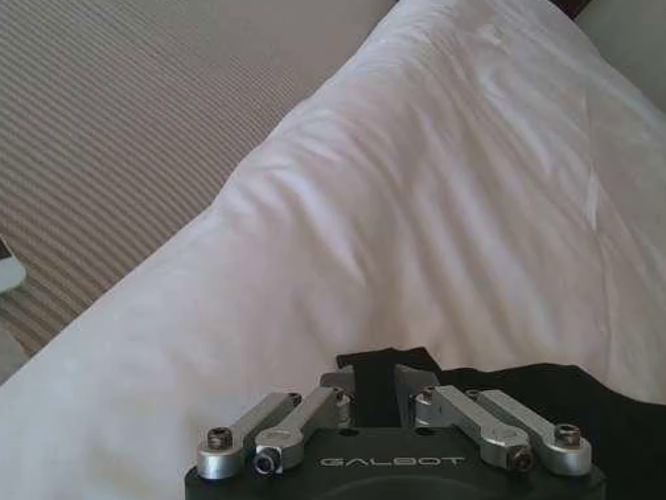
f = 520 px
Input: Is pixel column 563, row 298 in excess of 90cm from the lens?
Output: no
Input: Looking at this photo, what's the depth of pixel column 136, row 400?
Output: 21.9cm
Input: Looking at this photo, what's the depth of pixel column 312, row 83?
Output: 80.9cm
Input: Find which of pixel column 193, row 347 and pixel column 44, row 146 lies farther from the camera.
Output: pixel column 44, row 146
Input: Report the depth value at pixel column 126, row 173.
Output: 50.5cm
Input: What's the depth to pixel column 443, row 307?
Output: 35.1cm
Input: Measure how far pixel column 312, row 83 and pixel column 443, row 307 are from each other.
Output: 55.5cm
